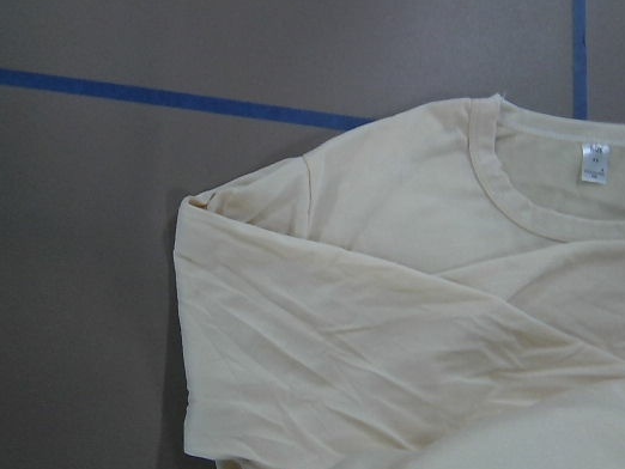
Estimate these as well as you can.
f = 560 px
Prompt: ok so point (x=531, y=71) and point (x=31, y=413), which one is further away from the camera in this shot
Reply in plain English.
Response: Between point (x=31, y=413) and point (x=531, y=71), the one that lies farther from the camera is point (x=531, y=71).

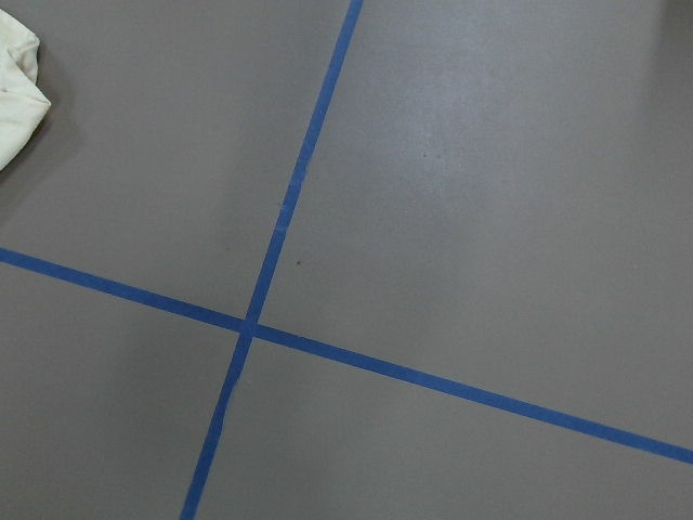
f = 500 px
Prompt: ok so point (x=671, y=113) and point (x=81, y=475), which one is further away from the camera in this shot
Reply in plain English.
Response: Between point (x=81, y=475) and point (x=671, y=113), the one that lies farther from the camera is point (x=671, y=113).

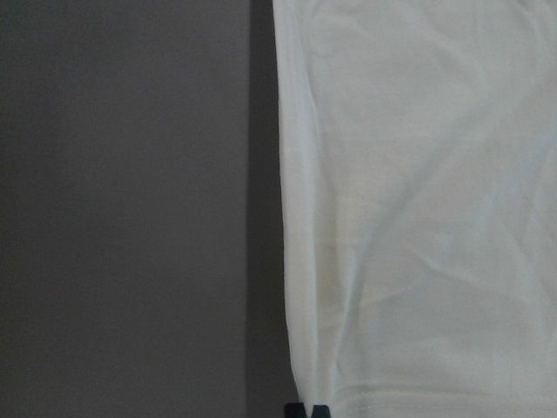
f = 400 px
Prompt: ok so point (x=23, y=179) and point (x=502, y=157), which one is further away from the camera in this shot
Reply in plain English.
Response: Between point (x=502, y=157) and point (x=23, y=179), the one that lies farther from the camera is point (x=502, y=157).

